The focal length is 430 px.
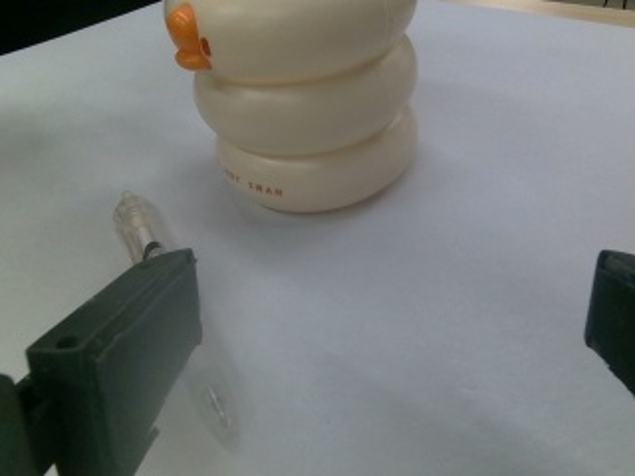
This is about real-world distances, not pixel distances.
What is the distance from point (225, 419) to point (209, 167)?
5.94 inches

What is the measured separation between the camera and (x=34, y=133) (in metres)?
0.318

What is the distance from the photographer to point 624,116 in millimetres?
225

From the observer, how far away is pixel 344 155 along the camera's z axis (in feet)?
0.598

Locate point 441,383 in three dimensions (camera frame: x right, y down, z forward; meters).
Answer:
(0.041, 0.048, 0.138)

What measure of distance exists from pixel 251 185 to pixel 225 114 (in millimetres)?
35

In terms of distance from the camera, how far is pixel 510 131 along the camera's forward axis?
0.756 ft

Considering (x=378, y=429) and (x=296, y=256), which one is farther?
(x=296, y=256)

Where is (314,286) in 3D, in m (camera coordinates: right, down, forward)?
(-0.001, 0.020, 0.176)

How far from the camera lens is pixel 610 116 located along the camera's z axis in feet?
0.744

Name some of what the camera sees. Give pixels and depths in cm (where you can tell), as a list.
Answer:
- clear pen [137,229]
- cream ringed pot [304,98]: 16.3 cm

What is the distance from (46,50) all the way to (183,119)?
0.866 ft

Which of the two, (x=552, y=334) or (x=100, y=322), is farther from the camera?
(x=552, y=334)

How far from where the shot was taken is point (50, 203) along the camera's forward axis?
25.0 cm

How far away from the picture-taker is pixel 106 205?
9.48 inches

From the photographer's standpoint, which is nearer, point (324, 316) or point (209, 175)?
point (324, 316)

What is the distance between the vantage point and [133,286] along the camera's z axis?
3.08 inches

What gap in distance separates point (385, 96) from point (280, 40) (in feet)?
0.159
